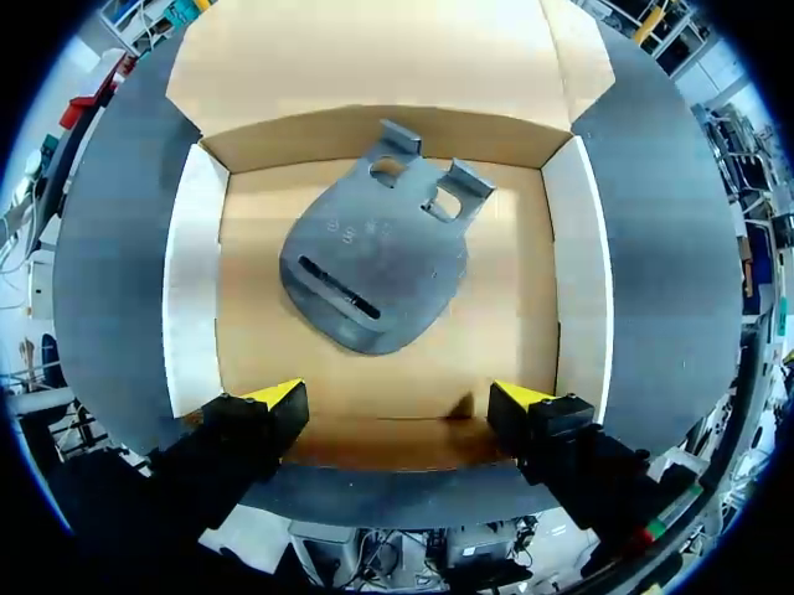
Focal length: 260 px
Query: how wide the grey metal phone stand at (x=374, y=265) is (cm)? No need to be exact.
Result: 7 centimetres
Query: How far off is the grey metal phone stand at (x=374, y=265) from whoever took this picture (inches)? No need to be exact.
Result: 4 inches
